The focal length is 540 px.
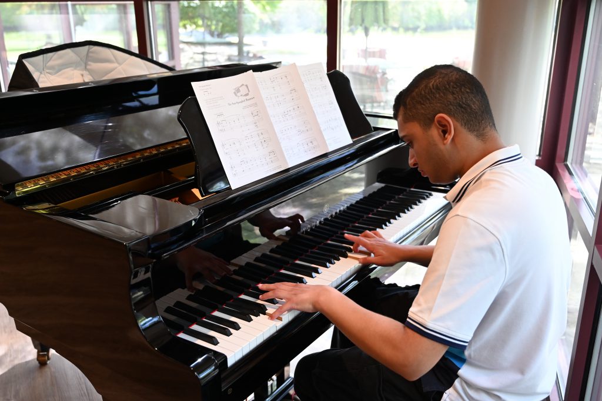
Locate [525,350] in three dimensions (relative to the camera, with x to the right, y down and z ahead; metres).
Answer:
(0.53, 0.35, 1.26)

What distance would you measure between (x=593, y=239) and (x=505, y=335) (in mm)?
841

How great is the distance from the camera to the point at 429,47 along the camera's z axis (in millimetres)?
3664

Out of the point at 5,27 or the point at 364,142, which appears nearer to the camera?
the point at 364,142

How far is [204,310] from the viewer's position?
4.98 ft

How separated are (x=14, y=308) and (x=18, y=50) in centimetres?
464

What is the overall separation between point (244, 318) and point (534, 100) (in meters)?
1.92

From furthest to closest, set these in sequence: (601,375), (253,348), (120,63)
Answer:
(120,63) → (601,375) → (253,348)

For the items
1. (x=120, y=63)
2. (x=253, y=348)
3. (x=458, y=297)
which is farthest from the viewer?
(x=120, y=63)

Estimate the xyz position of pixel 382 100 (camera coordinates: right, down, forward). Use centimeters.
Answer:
(61, -74, 400)

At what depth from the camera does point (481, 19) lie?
2.66 meters

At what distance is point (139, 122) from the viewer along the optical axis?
222 cm

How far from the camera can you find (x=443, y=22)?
11.6 ft

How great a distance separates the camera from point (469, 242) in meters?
1.09

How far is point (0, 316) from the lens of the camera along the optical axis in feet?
10.4

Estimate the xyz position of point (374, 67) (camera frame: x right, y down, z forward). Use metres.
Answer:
(0.54, -0.98, 3.95)

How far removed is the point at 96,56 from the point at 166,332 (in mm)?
2378

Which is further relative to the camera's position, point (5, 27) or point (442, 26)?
point (5, 27)

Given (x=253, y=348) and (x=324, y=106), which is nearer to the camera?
(x=253, y=348)

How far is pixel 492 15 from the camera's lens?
258 cm

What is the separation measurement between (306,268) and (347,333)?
46 centimetres

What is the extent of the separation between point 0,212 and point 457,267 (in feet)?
4.34

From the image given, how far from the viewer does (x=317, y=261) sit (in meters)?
1.83
